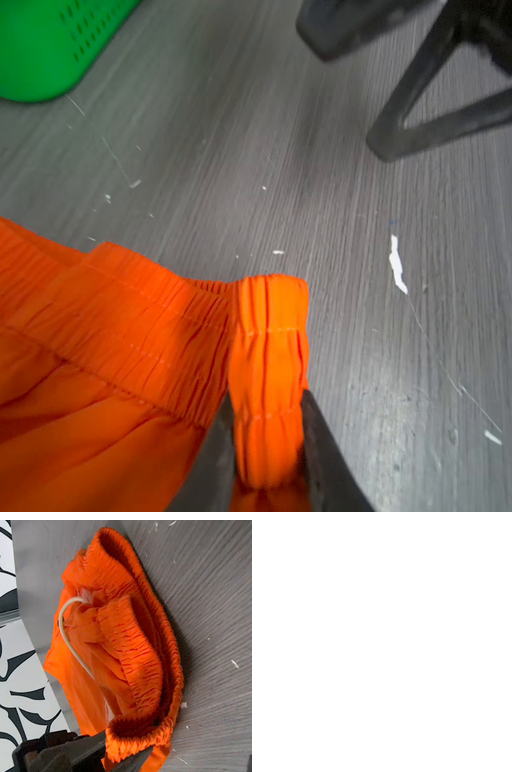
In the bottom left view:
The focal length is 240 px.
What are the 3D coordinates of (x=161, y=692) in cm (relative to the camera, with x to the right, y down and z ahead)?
(2.9, 3.3, 18.8)

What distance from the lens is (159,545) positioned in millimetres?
175

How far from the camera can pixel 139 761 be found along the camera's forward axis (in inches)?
7.43

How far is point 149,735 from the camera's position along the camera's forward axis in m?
0.17

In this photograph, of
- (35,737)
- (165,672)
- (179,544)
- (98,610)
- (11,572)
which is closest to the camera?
(179,544)

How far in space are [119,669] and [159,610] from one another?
59mm

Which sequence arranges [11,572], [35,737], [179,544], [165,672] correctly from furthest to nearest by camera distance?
[35,737] → [11,572] → [165,672] → [179,544]

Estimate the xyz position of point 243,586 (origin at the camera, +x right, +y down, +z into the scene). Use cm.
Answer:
(6.6, -3.1, 12.6)

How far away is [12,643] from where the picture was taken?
3.226 feet

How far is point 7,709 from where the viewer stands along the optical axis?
90.9cm

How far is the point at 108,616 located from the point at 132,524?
0.242 feet

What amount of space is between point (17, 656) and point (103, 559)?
85.6 centimetres

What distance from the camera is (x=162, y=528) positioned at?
0.546 ft

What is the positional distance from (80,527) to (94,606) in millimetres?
103

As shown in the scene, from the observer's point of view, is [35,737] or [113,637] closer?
[113,637]

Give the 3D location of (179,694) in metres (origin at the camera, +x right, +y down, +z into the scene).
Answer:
(0.043, 0.035, 0.187)

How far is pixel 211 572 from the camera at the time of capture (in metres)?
0.14

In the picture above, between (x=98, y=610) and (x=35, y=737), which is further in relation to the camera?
(x=35, y=737)

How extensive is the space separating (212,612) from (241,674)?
0.04 metres

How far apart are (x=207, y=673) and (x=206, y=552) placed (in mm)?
83

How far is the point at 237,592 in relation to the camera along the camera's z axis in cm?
13.1

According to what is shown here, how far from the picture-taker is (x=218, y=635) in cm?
15.4

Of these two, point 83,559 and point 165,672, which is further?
point 83,559
